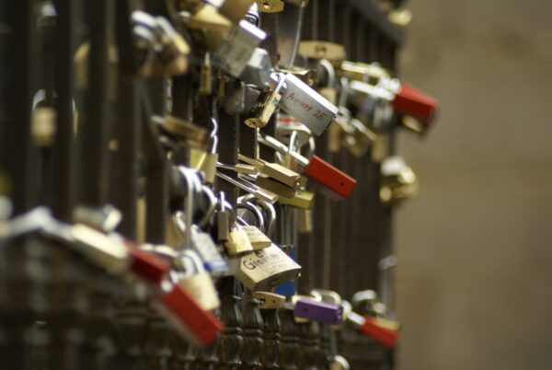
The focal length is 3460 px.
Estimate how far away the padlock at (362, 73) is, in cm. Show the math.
Edges: (340, 70), (389, 74)
True span ~ 4.9 cm
Span in pixels = sqrt((389 - 340)**2 + (74 - 70)**2) = 49 px
Distance from the camera = focal length * true span / span in pixels = 3460 * 4.9 / 49 = 346.0 cm
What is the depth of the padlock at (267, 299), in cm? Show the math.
Edges: (253, 298), (286, 298)
True span ~ 2.9 cm
Span in pixels = 286 - 253 = 33 px
Distance from the camera = focal length * true span / span in pixels = 3460 * 2.9 / 33 = 304.1 cm
